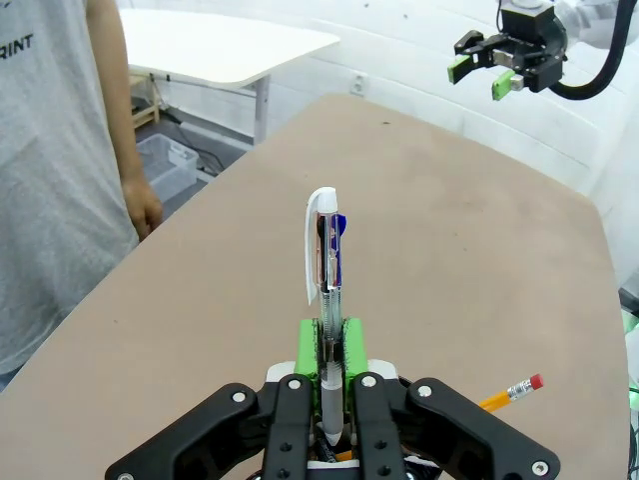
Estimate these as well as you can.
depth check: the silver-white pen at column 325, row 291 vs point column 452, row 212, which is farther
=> point column 452, row 212
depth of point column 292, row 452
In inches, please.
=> 3.1 inches
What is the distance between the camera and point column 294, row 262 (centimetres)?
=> 36.5 centimetres
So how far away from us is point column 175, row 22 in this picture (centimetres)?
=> 102.7 centimetres
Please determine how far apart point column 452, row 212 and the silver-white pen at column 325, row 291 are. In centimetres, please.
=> 37.9 centimetres
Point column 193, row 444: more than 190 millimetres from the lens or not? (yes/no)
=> no
